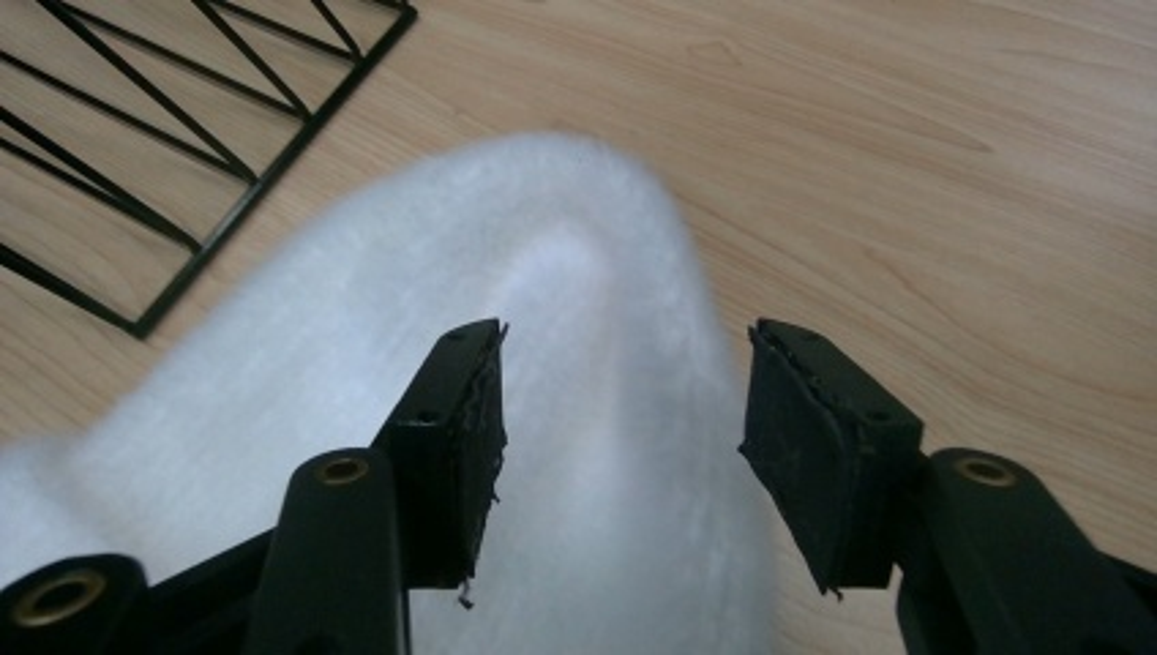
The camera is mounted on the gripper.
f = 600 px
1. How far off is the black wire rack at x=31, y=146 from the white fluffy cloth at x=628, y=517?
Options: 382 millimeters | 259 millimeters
259 millimeters
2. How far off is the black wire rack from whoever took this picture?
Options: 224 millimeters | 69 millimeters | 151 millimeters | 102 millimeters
224 millimeters
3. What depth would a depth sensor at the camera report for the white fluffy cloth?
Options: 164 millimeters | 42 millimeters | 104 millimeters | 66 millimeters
164 millimeters
